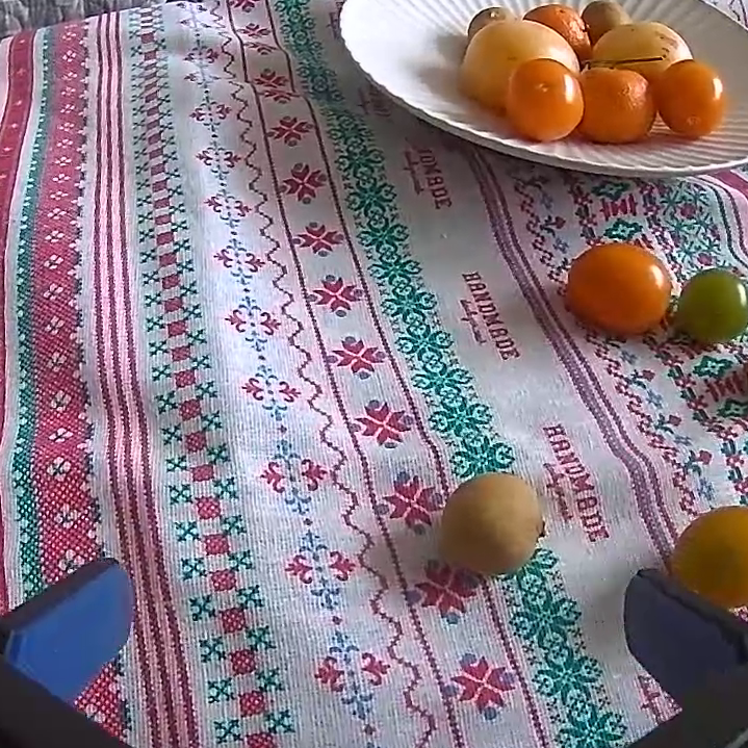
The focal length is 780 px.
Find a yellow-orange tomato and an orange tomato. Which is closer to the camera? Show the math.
Yellow-orange tomato: at (728, 557), depth ≈ 18.6 cm
Orange tomato: at (618, 286), depth ≈ 24.7 cm
Depths: 18.6 < 24.7
Answer: yellow-orange tomato
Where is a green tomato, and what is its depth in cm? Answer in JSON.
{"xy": [714, 303], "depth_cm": 24.8}
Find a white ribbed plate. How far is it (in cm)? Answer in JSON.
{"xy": [412, 24], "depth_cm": 34.1}
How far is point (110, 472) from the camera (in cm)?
20.9
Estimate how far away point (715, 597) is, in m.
0.186
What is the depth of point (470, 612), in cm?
19.9
